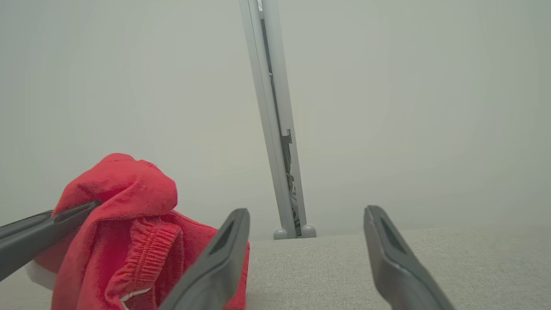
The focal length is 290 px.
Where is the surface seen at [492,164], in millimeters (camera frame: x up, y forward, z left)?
(-22, 608, -498)

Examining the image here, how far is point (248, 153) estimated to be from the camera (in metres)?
0.709

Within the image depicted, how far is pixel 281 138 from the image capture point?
27.52 inches

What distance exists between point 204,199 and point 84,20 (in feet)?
1.597

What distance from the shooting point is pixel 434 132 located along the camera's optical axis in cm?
61.9

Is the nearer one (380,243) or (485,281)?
(380,243)

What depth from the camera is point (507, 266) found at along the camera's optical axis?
30.1 centimetres

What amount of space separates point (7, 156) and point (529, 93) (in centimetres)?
126.6

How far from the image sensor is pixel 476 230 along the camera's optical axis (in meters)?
0.391

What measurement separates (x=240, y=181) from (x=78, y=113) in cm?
42.3

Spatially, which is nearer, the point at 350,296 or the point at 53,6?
the point at 350,296

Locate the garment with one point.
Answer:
[123, 248]

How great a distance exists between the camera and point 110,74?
69.8cm

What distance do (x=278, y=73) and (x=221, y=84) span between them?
134 mm

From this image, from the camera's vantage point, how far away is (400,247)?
0.270 ft

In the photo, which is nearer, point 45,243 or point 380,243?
point 380,243

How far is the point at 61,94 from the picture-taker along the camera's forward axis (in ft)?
2.375

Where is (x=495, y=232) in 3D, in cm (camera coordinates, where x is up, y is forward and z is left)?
(-11.2, 37.7, -31.6)
